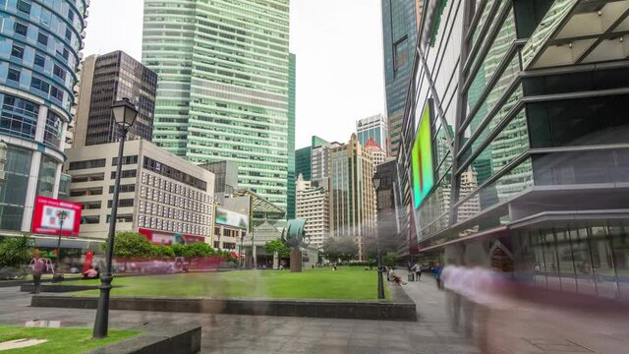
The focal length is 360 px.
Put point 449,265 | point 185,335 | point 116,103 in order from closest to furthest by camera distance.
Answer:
point 185,335, point 116,103, point 449,265

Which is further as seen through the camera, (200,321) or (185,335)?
(200,321)

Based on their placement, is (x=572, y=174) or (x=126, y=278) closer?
(x=572, y=174)

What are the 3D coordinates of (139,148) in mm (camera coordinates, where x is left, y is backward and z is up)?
(35432, -73500, 5657)

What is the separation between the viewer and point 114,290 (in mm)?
17312

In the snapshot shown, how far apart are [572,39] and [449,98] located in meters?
18.2

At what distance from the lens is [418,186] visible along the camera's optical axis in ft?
192

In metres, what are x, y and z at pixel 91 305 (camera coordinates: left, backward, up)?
(8.60, -14.06, -4.96)

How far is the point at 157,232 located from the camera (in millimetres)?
76250

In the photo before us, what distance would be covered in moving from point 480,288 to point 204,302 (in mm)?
20135

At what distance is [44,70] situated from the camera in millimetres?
56781

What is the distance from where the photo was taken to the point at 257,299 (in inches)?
509

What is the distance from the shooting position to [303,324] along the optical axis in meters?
10.9

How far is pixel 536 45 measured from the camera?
1992cm

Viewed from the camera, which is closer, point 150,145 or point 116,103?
point 116,103

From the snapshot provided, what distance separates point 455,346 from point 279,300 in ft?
20.9

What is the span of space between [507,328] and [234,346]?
23.6ft

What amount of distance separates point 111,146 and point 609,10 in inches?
3192

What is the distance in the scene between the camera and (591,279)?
61.0 ft

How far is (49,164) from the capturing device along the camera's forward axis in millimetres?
59656

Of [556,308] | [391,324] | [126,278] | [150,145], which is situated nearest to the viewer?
[391,324]

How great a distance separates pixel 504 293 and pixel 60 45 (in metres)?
71.6

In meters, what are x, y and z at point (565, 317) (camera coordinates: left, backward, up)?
(-8.29, -12.02, -4.62)
